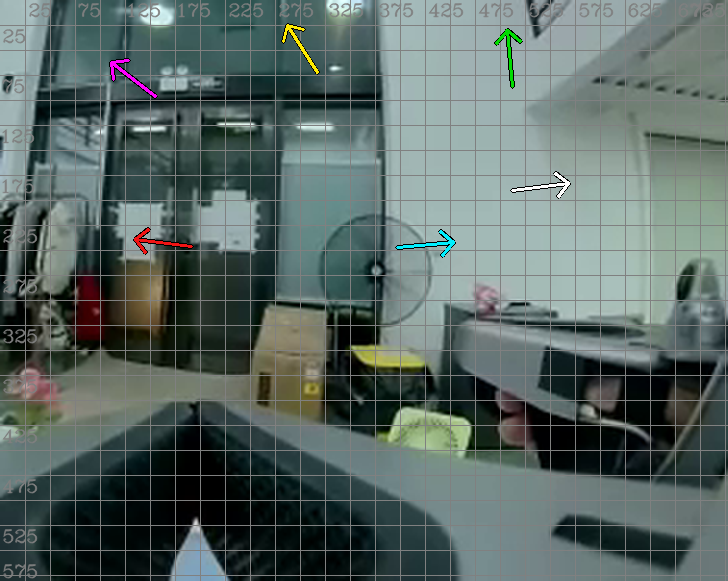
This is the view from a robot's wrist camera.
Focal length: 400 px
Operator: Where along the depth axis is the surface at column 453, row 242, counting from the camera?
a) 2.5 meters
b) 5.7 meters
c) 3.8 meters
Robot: c)
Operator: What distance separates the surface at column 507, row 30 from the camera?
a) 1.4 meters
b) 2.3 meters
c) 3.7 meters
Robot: c)
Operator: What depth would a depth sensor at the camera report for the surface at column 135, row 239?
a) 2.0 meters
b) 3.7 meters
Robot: b)
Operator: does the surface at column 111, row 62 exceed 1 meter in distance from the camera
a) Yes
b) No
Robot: a)
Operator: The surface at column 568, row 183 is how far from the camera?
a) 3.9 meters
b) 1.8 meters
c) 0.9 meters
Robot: a)
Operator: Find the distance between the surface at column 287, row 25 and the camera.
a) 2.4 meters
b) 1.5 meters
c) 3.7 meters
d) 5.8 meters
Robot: c)
